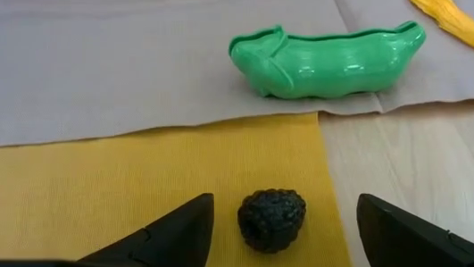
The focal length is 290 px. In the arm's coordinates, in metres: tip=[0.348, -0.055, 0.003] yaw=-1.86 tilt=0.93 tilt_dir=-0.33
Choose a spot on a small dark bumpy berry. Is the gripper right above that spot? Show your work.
Small dark bumpy berry: pixel (271, 211)
Spot straight below the gripper: (286, 206)
Error right in the picture ≈ -0.006 m
Error up in the picture ≈ -0.004 m
Picture right, in the arm's axes = (cos(yaw), sin(yaw)) = (cos(-1.86), sin(-1.86)) = (-0.285, -0.958)
Picture up, in the arm's axes = (-sin(yaw), cos(yaw)) = (0.958, -0.285)
Move = error right × picture right + error up × picture up = -0.006 × (-0.285, -0.958) + (-0.004) × (0.958, -0.285) = (-0.002, 0.007) m
New position = tip + move = (0.348, -0.055) + (-0.002, 0.007) = (0.346, -0.048) m
Length of the move = √((-0.002)² + 0.007²) = 0.007 m
Lined up (within 0.02 m)? 0.007 < 0.02, so yes
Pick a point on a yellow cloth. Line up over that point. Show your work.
Yellow cloth: pixel (65, 196)
Spot straight below the gripper: (286, 206)
Error right in the picture ≈ -0.089 m
Error up in the picture ≈ 0.006 m
Picture right, in the arm's axes = (cos(yaw), sin(yaw)) = (cos(-1.86), sin(-1.86)) = (-0.285, -0.958)
Picture up, in the arm's axes = (-sin(yaw), cos(yaw)) = (0.958, -0.285)
Move = error right × picture right + error up × picture up = -0.089 × (-0.285, -0.958) + 0.006 × (0.958, -0.285) = (0.031, 0.084) m
New position = tip + move = (0.348, -0.055) + (0.031, 0.084) = (0.379, 0.029) m
Length of the move = √(0.031² + 0.084²) = 0.090 m
Lined up to begin with (within 0.02 m)? 0.090 ≥ 0.02, so no
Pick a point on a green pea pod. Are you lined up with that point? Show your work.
Green pea pod: pixel (329, 66)
Spot straight below the gripper: (286, 206)
Error right in the picture ≈ 0.021 m
Error up in the picture ≈ 0.062 m
Picture right, in the arm's axes = (cos(yaw), sin(yaw)) = (cos(-1.86), sin(-1.86)) = (-0.285, -0.958)
Picture up, in the arm's axes = (-sin(yaw), cos(yaw)) = (0.958, -0.285)
Move = error right × picture right + error up × picture up = 0.021 × (-0.285, -0.958) + 0.062 × (0.958, -0.285) = (0.053, -0.038) m
New position = tip + move = (0.348, -0.055) + (0.053, -0.038) = (0.401, -0.093) m
Length of the move = √(0.053² + (-0.038)²) = 0.065 m
Lined up (within 0.02 m)? 0.065 ≥ 0.02, so no
